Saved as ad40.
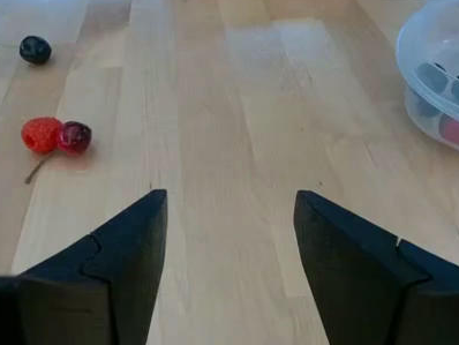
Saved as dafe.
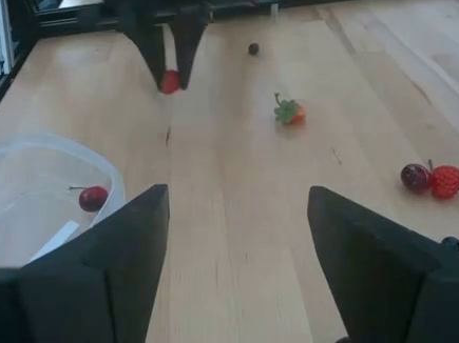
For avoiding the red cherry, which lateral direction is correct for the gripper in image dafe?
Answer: Right.
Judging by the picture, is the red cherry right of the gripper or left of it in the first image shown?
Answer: Left.
